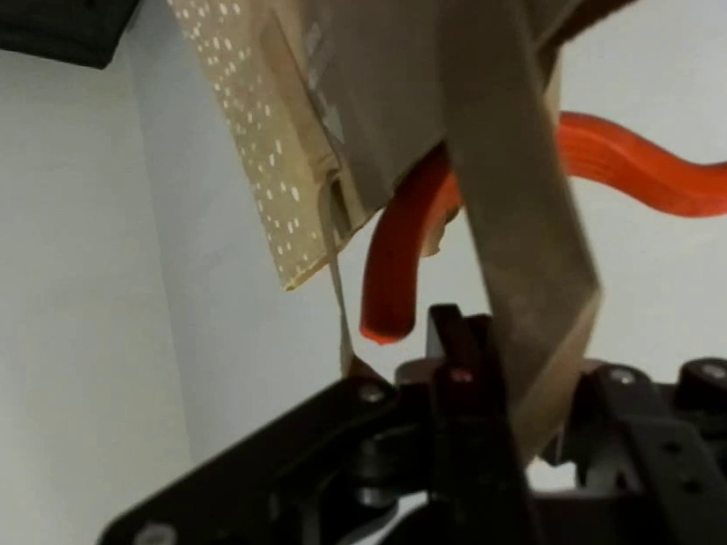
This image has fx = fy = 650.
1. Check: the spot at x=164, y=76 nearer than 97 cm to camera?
no
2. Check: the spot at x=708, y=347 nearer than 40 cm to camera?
no
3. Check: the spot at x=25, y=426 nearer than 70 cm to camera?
no
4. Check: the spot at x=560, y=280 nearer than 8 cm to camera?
no
